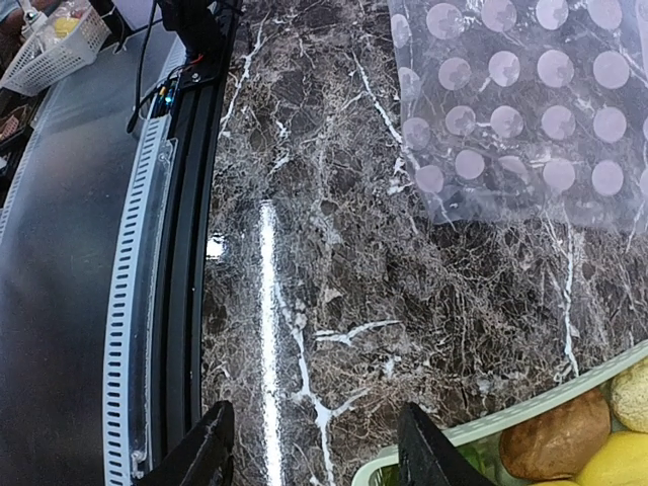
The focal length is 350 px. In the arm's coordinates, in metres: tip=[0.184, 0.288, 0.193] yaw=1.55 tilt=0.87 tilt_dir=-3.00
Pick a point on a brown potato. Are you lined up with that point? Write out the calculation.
Brown potato: at (557, 437)
Spot straight below the gripper: (360, 397)
Offset right in the image ~ 0.138 m
Offset up in the image ~ -0.043 m
Image right, in the arm's axes = (cos(yaw), sin(yaw)) = (cos(1.55), sin(1.55)) = (0.021, 1.000)
Image up, in the arm's axes = (-sin(yaw), cos(yaw)) = (-1.000, 0.021)
Move = offset right * image right + offset up * image up = 0.138 * (0.021, 1.000) + (-0.043) * (-1.000, 0.021) = (0.046, 0.137) m
Target = tip + move = (0.184, 0.288) + (0.046, 0.137) = (0.230, 0.425) m
Length of the move = sqrt(0.046**2 + 0.137**2) = 0.145 m
Lined up (within 0.02 m)? 0.145 >= 0.02, so no
